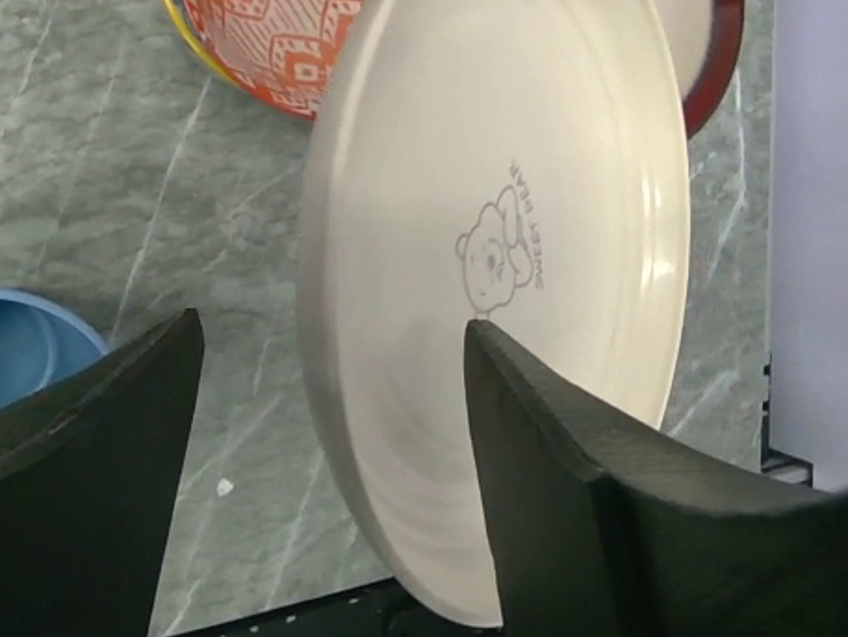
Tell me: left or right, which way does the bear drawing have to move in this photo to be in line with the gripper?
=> left
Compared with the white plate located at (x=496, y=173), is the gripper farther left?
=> yep
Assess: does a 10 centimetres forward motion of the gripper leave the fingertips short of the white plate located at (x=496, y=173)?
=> nope
